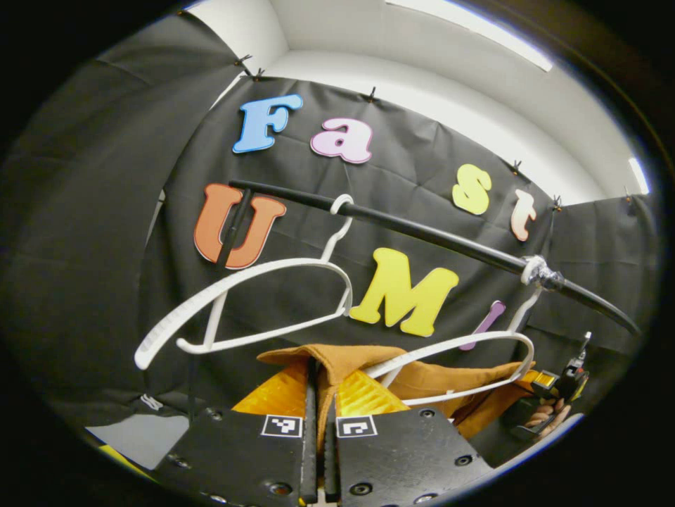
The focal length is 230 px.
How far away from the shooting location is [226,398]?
2.147 ft

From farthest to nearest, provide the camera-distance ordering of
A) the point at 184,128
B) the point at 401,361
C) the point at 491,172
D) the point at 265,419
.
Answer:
the point at 491,172, the point at 184,128, the point at 401,361, the point at 265,419

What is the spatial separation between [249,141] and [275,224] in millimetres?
376

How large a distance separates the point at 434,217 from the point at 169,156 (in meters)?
0.957

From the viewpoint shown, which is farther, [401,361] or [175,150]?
[175,150]

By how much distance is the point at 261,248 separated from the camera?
63.4 centimetres

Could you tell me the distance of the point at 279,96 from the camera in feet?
2.228

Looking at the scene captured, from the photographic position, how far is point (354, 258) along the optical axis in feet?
2.156

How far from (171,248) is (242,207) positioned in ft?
1.753

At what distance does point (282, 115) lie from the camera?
0.674m

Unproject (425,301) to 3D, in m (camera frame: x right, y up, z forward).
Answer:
(0.284, -0.173, 0.658)

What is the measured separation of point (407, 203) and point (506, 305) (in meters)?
0.635

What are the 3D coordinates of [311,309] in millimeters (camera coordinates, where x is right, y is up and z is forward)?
(-76, -187, 633)

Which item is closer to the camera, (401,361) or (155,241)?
(401,361)

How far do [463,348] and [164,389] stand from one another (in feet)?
4.308

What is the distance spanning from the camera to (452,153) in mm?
708

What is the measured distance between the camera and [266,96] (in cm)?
67.9

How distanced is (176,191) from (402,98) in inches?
40.06

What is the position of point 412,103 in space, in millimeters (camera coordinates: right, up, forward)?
(343, 746, 724)

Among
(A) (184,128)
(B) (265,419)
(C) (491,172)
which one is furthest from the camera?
(C) (491,172)

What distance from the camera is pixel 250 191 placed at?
0.304 m

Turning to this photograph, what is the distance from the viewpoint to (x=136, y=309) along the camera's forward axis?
0.548 m

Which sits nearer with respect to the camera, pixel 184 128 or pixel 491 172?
pixel 184 128
